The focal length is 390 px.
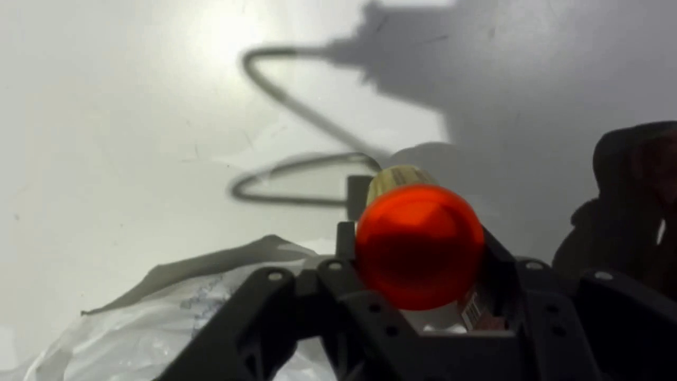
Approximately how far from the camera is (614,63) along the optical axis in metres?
0.216

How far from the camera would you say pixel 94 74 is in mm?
219

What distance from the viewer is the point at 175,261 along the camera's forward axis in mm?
261

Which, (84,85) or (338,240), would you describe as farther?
(84,85)

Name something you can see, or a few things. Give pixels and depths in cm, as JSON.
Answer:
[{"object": "orange-red lid", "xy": [420, 243], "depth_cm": 14.6}]

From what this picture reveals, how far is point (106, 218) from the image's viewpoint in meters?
0.249

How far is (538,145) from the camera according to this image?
0.764ft

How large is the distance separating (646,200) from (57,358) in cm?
35.3

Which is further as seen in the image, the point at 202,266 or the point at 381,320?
the point at 202,266

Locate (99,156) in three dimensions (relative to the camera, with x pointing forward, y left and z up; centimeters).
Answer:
(23.5, 14.6, 2.2)

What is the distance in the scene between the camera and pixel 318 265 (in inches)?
4.92

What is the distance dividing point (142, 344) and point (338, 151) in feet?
0.488

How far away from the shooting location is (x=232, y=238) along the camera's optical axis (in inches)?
10.02

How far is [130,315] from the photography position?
200 millimetres

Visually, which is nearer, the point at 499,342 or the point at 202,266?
the point at 499,342

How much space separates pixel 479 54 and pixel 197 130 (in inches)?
6.59

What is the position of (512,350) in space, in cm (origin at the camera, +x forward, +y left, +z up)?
(9.1, -4.0, -3.7)

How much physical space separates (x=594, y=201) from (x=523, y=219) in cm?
4.4
